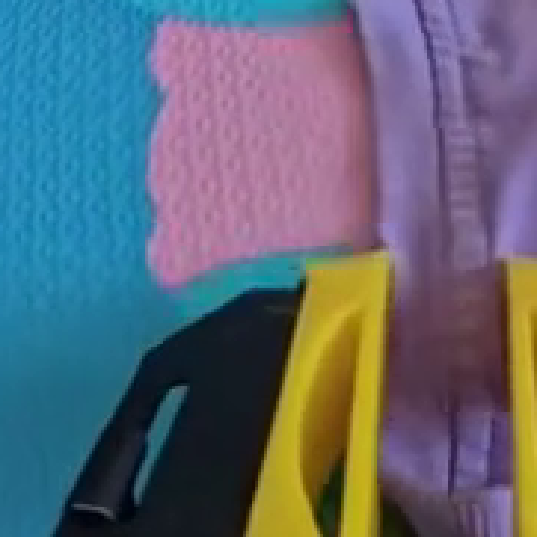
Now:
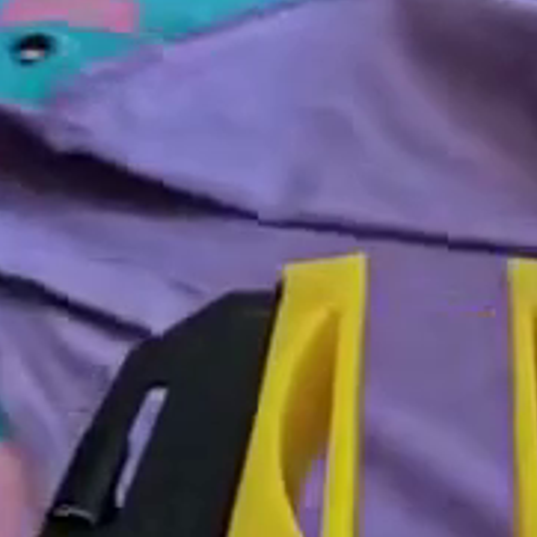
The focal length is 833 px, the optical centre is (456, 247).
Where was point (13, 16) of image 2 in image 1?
out of view
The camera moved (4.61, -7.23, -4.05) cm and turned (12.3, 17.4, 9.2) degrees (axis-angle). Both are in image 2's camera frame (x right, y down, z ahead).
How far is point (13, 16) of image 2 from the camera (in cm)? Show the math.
Same point in image 1: out of view, so can't triangulate
Depth by eye ≈ 42.1 cm
